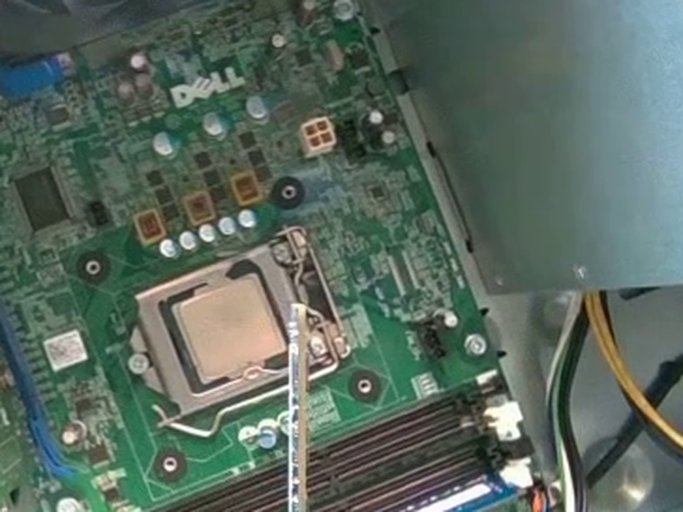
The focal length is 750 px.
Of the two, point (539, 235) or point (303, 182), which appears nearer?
point (539, 235)

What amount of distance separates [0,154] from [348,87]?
0.127 metres

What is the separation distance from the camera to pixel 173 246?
0.258m

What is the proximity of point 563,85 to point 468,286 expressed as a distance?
10.4 cm

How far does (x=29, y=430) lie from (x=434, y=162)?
0.173m

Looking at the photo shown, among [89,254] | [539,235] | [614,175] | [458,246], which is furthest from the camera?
[458,246]

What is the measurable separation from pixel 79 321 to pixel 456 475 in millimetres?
143

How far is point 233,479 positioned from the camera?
25.6cm

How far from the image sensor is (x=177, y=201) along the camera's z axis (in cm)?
26.3

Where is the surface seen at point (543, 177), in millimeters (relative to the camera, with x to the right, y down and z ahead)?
(56, -22, 219)

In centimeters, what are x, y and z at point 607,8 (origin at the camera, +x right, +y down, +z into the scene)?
(5.5, -5.2, 16.5)

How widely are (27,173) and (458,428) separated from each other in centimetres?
17.9

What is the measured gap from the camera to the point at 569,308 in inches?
11.00

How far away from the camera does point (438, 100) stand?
0.878ft

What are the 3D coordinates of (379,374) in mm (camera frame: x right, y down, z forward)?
(13, 43, 272)

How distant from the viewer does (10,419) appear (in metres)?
0.218

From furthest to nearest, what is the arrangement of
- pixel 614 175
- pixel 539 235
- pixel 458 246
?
pixel 458 246 → pixel 539 235 → pixel 614 175

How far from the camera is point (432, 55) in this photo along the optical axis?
259 mm

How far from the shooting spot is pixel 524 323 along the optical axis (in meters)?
0.294

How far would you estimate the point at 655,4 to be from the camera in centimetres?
15.2

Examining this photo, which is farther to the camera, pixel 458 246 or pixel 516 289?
pixel 458 246

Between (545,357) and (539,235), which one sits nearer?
(539,235)
